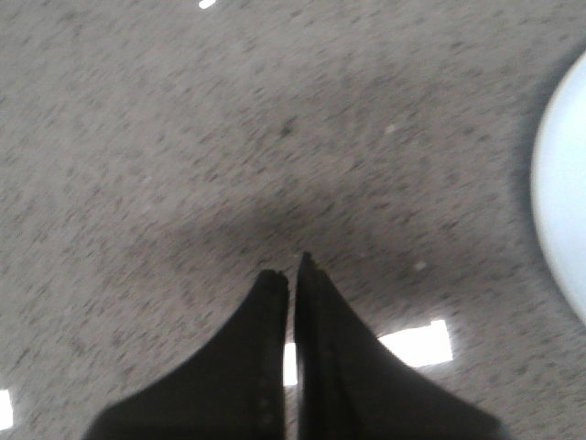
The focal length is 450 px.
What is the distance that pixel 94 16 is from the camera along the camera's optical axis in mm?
249

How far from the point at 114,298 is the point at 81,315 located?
1.9 centimetres

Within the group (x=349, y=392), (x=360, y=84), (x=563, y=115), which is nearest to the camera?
(x=349, y=392)

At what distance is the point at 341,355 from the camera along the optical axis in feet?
0.251

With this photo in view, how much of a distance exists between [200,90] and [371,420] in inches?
8.15

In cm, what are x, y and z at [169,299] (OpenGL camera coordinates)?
(-6.2, -5.0, -22.6)

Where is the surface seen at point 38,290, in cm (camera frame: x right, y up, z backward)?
(-13.2, -4.7, -23.4)

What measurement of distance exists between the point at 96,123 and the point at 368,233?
6.08 inches

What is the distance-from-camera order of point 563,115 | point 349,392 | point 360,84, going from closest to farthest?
point 349,392 → point 563,115 → point 360,84

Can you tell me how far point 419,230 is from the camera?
0.218 m

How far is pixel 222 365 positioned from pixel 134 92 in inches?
7.93

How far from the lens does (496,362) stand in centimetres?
20.8

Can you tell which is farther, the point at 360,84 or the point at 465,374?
the point at 360,84

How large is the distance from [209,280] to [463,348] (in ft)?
0.412

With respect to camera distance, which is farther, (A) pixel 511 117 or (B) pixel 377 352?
(A) pixel 511 117

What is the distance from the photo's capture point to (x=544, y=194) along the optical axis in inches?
7.87

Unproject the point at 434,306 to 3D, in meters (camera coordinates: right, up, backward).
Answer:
(0.066, -0.050, -0.213)

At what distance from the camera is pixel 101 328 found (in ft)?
0.749

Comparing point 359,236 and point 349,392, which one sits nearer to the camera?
point 349,392

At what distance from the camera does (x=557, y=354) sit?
205 millimetres

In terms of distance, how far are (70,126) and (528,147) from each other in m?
0.234

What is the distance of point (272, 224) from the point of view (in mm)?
225

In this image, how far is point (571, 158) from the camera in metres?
0.211
